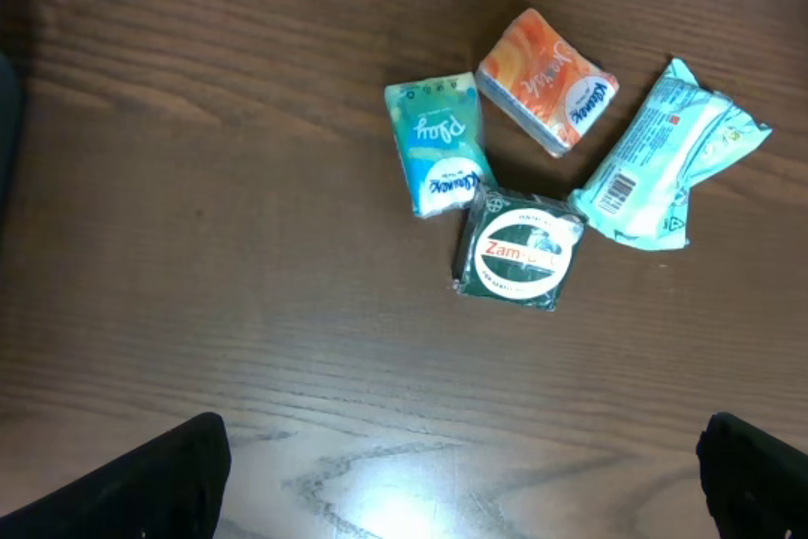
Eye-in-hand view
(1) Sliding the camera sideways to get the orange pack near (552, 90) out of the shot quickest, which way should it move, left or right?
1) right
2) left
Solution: 2
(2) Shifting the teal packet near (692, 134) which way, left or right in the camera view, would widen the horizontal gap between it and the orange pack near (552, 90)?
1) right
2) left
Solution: 1
